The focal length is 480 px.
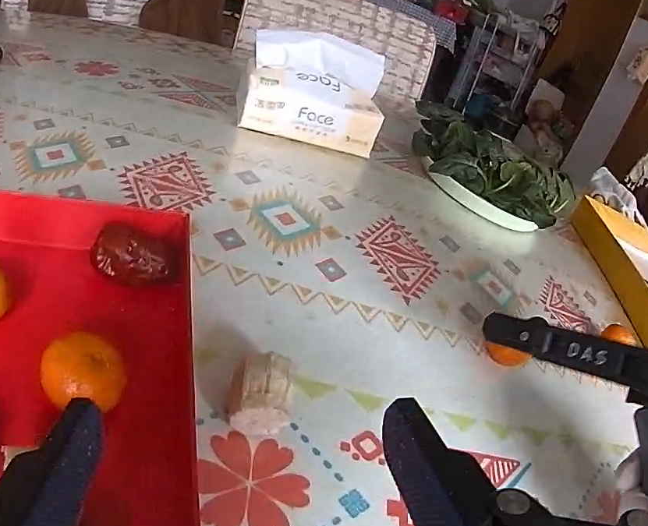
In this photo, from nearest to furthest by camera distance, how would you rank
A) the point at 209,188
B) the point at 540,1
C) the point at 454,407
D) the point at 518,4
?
the point at 454,407
the point at 209,188
the point at 540,1
the point at 518,4

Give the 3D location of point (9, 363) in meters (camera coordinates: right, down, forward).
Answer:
(-0.142, 0.046, 0.181)

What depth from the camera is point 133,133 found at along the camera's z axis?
0.385m

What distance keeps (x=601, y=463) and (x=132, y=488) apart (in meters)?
0.302

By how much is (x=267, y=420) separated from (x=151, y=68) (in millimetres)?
481

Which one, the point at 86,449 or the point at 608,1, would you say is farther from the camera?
the point at 608,1

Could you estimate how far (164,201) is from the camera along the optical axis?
0.322 meters

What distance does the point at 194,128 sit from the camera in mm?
425

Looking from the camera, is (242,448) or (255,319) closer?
(242,448)

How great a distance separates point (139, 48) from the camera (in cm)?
57.4

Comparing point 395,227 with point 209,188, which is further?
point 395,227

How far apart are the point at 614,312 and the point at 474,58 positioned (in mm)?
3839

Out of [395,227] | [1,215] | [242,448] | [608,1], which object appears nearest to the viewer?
[242,448]

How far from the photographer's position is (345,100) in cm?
46.0

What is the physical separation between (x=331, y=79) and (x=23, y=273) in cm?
35.3

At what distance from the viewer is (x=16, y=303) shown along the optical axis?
0.679 feet

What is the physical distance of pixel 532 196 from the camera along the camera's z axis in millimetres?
476

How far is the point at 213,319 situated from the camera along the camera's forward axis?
25.6 centimetres

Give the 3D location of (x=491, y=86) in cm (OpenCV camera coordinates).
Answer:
(149.3, -151.2, 379.0)

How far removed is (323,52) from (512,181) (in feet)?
0.782

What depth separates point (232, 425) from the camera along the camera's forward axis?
202 millimetres

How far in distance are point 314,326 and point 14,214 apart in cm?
18.7

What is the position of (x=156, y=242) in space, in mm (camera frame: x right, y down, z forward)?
(-89, -11, 245)
